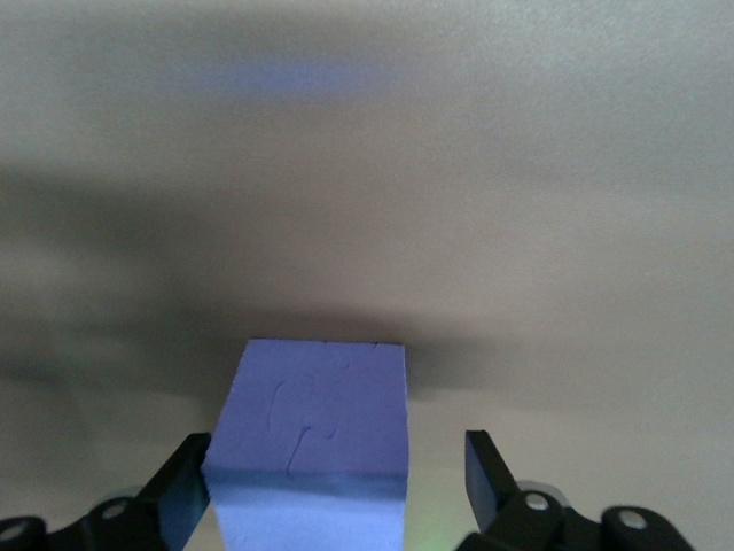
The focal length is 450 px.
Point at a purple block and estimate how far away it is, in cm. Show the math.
Location: (304, 467)
Edges: (210, 445), (407, 445)
Apparent span = 407 - 210 = 197 px
Real span ≈ 5.9 cm
Depth = focal length * real span / apparent span = 450 * 5.9 / 197 = 13.5 cm
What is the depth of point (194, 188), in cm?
14.4
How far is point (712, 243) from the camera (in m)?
0.147
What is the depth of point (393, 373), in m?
0.159
